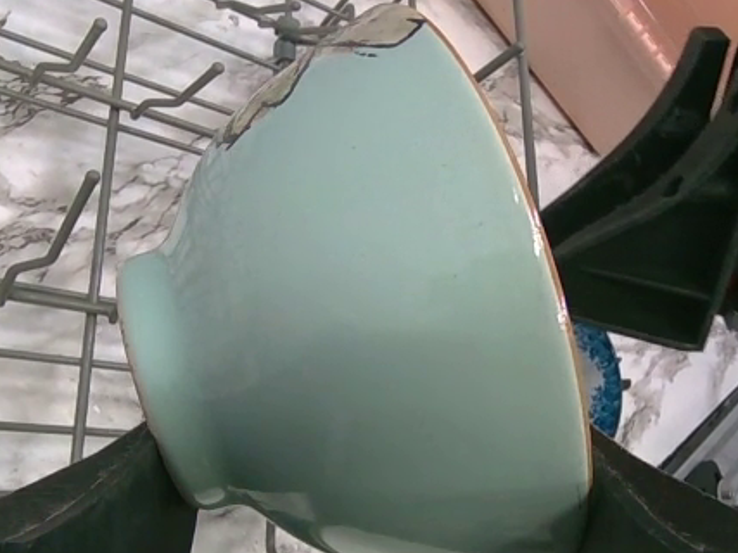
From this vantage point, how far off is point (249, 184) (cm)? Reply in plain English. About 10.8 cm.
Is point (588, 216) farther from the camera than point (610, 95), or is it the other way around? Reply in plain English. The more distant is point (610, 95).
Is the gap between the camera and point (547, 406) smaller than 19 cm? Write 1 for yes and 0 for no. 1
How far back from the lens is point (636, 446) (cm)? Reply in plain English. About 54.8 cm from the camera.
